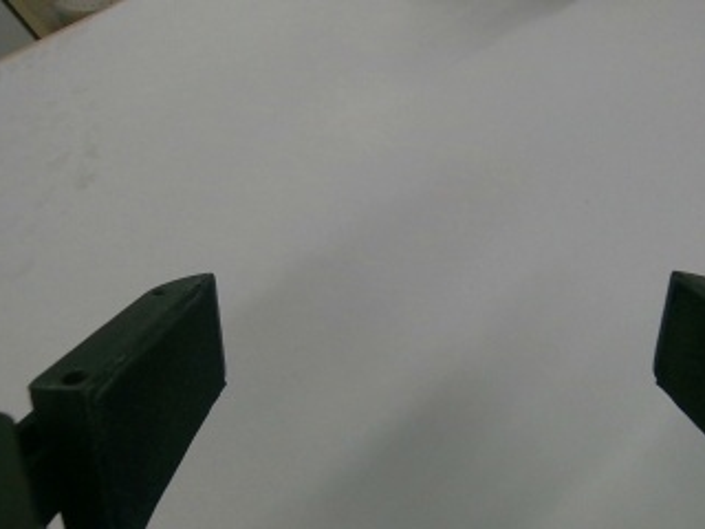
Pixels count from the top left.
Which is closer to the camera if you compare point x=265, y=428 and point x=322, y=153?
point x=265, y=428
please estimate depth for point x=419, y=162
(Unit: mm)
208 mm
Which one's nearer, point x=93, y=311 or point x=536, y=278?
point x=536, y=278
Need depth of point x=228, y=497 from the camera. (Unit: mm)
151 mm
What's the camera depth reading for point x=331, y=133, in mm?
233 mm
